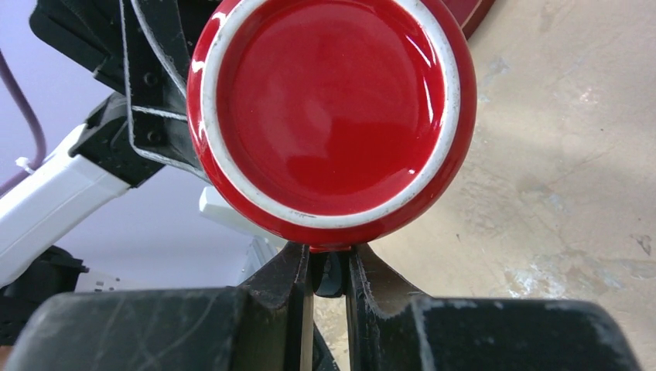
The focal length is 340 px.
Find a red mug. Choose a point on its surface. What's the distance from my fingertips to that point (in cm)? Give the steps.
Where the fingertips would meet: pixel (329, 249), depth ≈ 14.8 cm
Red mug: pixel (331, 85), depth ≈ 9.5 cm
Ahead = object depth - fingertip depth = 9.5 - 14.8 = -5.3 cm
Right of the fingertips ≈ 0.1 cm
Down from the fingertips ≈ -5.6 cm
Straight-line distance = √(ahead² + right² + down²) = √((-5.3)² + 0.1² + (-5.6)²) = 7.7 cm
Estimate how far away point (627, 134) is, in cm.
26.8
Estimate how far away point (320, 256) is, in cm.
10.1
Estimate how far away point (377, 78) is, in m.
0.10
